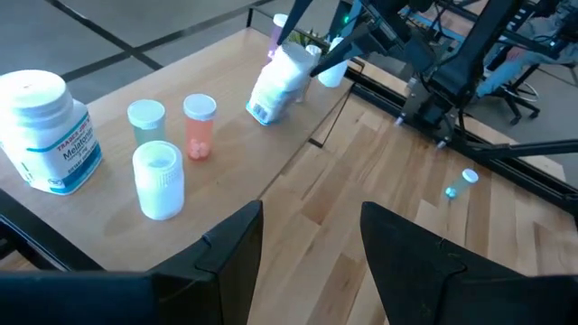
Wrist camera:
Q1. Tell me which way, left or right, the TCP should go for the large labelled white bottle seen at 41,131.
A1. left

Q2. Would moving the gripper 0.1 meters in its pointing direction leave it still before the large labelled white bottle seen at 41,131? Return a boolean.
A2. false

